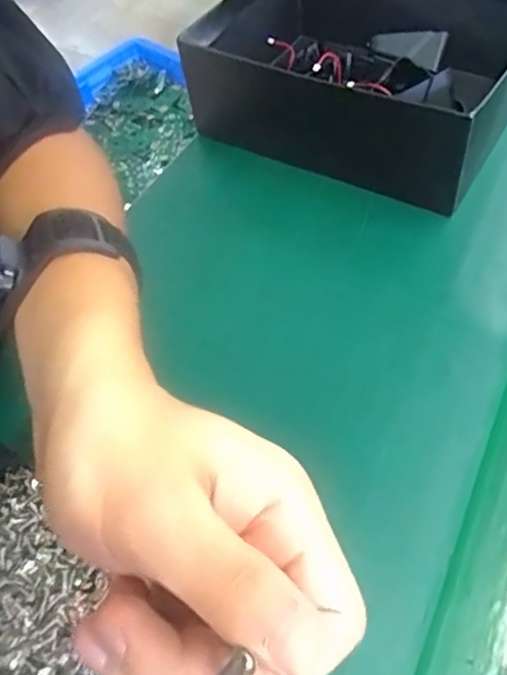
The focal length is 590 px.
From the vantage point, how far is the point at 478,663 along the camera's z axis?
270 millimetres

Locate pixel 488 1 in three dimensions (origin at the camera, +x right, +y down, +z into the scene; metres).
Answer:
(0.192, -0.275, 0.443)

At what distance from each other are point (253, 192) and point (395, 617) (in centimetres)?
31.6

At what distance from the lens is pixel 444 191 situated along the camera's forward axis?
1.284 ft

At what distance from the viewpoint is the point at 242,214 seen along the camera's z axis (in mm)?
463

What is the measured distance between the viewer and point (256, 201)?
18.14 inches

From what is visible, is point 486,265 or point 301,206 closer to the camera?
point 486,265

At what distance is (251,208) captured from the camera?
460 millimetres

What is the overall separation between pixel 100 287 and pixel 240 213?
23.7 centimetres

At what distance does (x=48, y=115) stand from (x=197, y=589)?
10.13 inches

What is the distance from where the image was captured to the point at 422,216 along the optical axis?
41.1 centimetres

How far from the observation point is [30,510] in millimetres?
284

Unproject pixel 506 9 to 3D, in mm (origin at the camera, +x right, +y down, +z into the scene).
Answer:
(204, -266, 438)

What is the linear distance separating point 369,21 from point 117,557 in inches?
20.04

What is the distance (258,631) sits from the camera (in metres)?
0.149

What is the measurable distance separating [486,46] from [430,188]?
174 mm

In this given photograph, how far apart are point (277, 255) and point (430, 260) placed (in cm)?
11.5

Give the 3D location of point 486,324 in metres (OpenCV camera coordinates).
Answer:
(0.143, -0.010, 0.351)

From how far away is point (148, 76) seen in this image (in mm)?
1008
